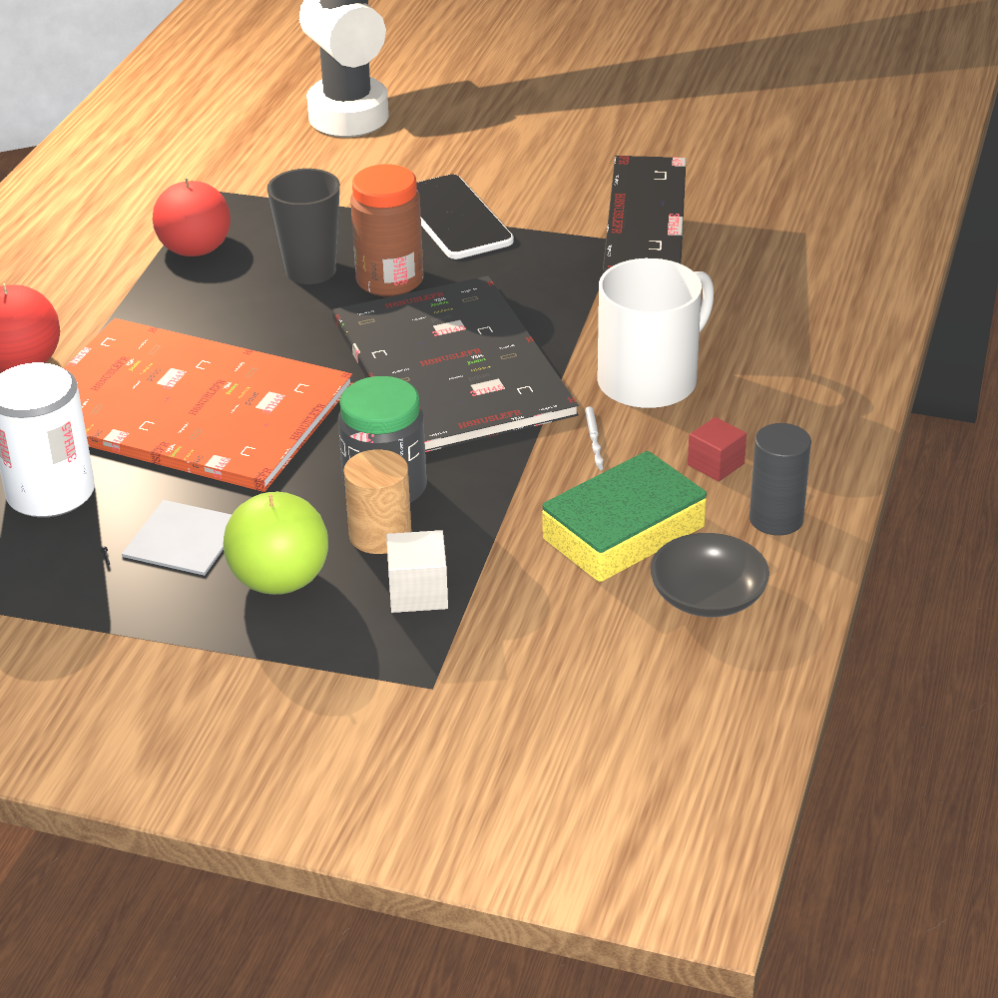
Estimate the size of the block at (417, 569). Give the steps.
Physical span ~ 6.1 cm
Endpoints: (415, 531), (420, 610)
Span in pixels = sqrt((420 - 415)**2 + (610 - 531)**2) = 79 px
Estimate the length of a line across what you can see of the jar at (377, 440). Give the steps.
Physical span ~ 6.9 cm
Endpoints: (339, 442), (424, 438)
Span in pixels = sqrt((424 - 339)**2 + (442 - 438)**2) = 85 px
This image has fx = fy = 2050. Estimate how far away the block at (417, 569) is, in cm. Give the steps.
Distance = focal length * physical span / span in pixels = 2050 * 6.1 / 79 = 158.3 cm
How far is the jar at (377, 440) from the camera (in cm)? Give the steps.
Distance = focal length * physical span / span in pixels = 2050 * 6.9 / 85 = 166.4 cm
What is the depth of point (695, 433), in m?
1.72
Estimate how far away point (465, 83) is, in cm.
229.9
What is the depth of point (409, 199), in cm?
190.0
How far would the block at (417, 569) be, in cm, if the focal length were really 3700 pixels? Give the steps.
Distance = focal length * physical span / span in pixels = 3700 * 6.1 / 79 = 285.7 cm
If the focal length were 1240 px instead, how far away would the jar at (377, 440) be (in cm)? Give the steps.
Distance = focal length * physical span / span in pixels = 1240 * 6.9 / 85 = 100.7 cm
